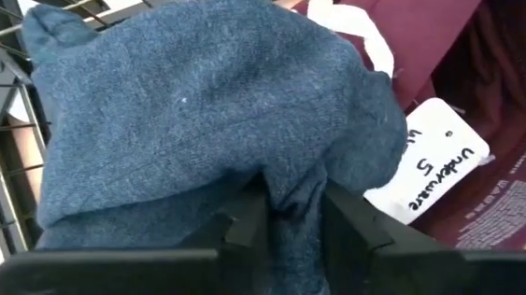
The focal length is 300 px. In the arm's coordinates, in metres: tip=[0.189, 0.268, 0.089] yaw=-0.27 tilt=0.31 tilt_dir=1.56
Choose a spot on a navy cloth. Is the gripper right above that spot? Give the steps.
Navy cloth: pixel (218, 92)
Going straight down, the gripper lands at: (287, 182)
Offset right in the picture: about -0.019 m
Offset up in the picture: about 0.031 m
Picture right, in the arm's axes = (cos(yaw), sin(yaw)) = (cos(-0.27), sin(-0.27)) = (0.964, -0.267)
Picture up, in the arm's axes = (-sin(yaw), cos(yaw)) = (0.267, 0.964)
Move = offset right * picture right + offset up * picture up = -0.019 * (0.964, -0.267) + 0.031 * (0.267, 0.964) = (-0.010, 0.035) m
Target = tip + move = (0.189, 0.268) + (-0.010, 0.035) = (0.179, 0.303) m
Distance to move = sqrt((-0.010)^2 + 0.035^2) = 0.036 m
Lined up (within 0.02 m)? 0.036 >= 0.02, so no
